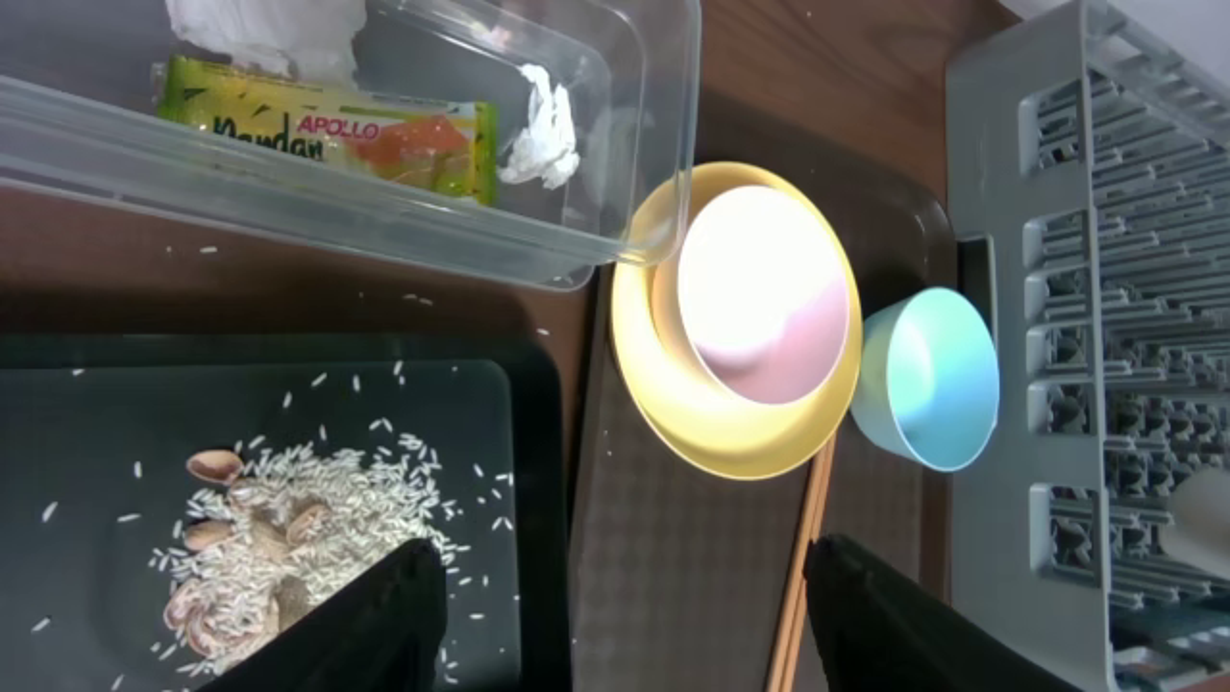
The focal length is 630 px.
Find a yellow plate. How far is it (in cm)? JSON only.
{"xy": [744, 441], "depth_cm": 37.5}
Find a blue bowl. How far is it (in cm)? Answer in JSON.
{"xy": [925, 406], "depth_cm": 44.6}
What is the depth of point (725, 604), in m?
0.366
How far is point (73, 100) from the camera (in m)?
0.158
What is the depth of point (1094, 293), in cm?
41.1
